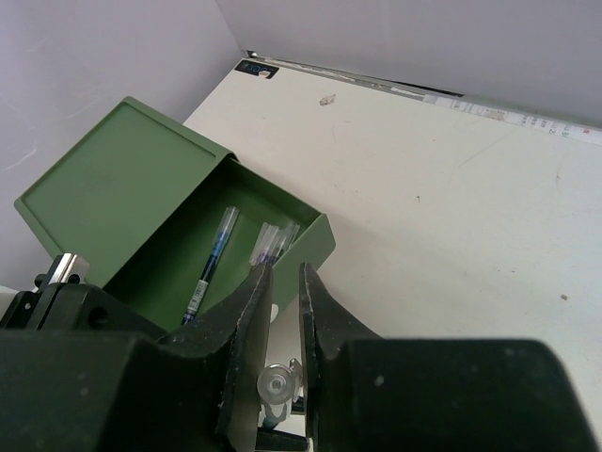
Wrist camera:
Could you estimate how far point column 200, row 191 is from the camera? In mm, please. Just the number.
399
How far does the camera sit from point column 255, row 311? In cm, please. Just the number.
9.6
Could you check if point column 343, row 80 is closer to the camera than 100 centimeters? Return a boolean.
true
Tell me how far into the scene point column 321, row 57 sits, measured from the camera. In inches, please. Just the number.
28.3
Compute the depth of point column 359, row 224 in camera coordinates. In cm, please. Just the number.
50.3
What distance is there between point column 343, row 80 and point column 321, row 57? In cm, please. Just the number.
11.4
